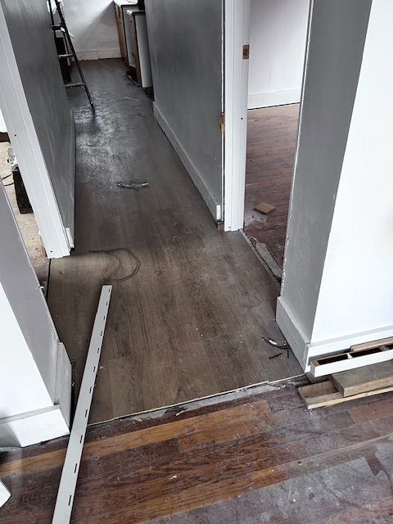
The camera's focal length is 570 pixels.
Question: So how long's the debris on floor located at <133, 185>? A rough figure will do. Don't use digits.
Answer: twenty-seven centimetres

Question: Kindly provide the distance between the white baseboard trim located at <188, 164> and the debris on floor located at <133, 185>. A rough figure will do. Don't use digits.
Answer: fifty centimetres

